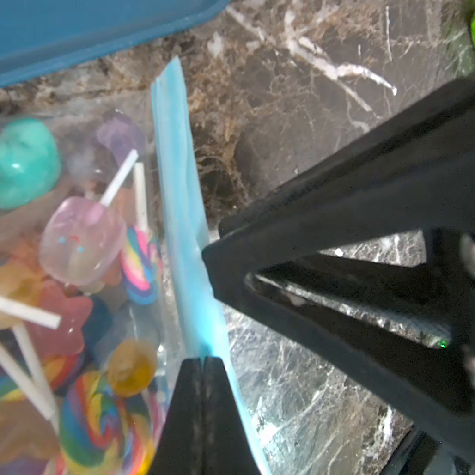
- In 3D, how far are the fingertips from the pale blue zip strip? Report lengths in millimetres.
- 16 millimeters
